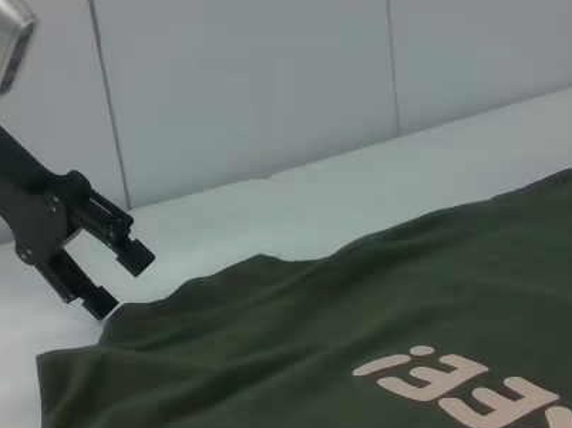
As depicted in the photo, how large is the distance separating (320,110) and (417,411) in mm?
682

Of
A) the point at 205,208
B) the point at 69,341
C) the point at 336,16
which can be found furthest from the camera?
the point at 336,16

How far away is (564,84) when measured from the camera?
4.181ft

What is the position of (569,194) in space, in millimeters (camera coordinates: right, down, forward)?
(243, -17, 753)

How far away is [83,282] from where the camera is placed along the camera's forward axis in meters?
0.582

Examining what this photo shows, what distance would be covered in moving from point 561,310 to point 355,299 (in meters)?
0.130

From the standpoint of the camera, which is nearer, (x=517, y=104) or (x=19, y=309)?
(x=19, y=309)

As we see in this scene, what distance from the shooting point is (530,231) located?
67.3cm

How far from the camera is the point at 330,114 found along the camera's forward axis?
1.076m

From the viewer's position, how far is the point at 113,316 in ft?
1.918

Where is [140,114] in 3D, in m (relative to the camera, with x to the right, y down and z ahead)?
(-0.161, -0.110, 0.946)

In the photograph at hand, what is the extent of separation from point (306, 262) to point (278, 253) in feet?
0.179

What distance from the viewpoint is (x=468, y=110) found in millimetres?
1193

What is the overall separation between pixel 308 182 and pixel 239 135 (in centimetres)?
12.0

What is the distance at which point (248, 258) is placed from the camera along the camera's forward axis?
0.682 metres

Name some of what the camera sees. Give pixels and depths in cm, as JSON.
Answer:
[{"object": "shirt", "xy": [392, 417], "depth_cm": 42.2}]

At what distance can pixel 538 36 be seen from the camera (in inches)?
48.47

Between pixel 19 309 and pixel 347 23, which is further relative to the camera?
pixel 347 23
